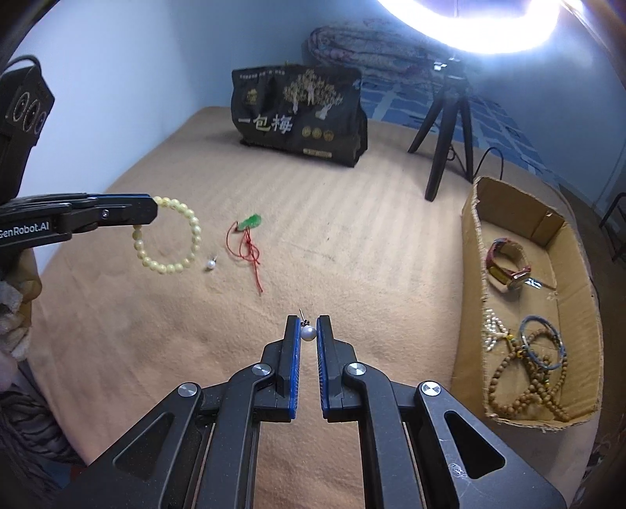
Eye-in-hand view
- camera range to the open cardboard box at [474, 250] (cm): 17.7
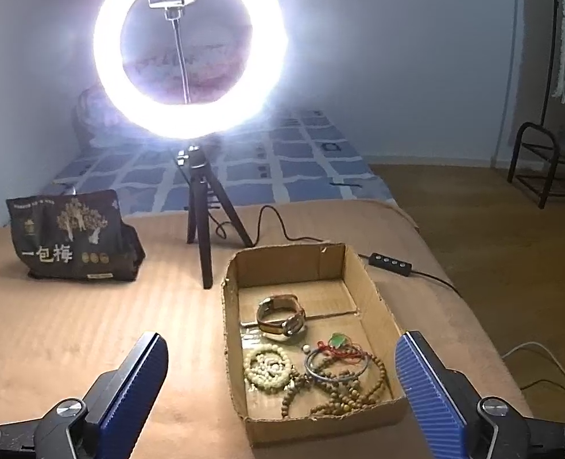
- camera range to the black tripod at [200, 227] (cm): 50.5
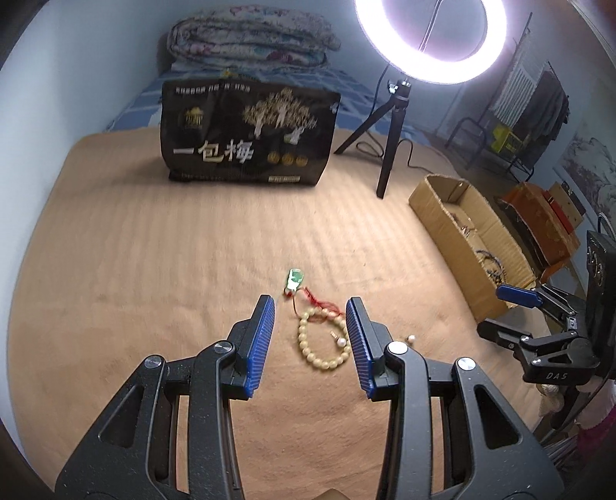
- camera range to point [436, 216] (cm): 33.1
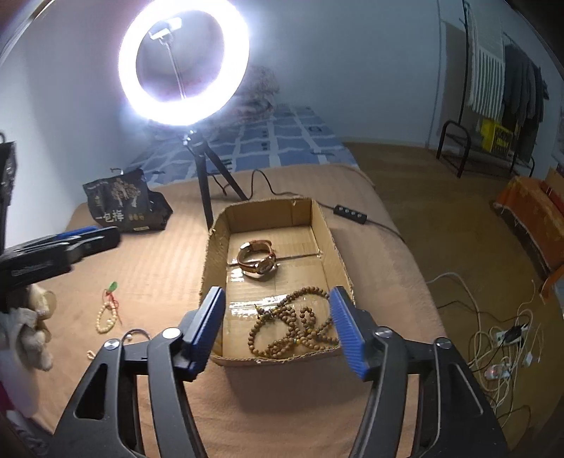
- camera range to the brown-strapped watch at [258, 260] (cm): 34.6
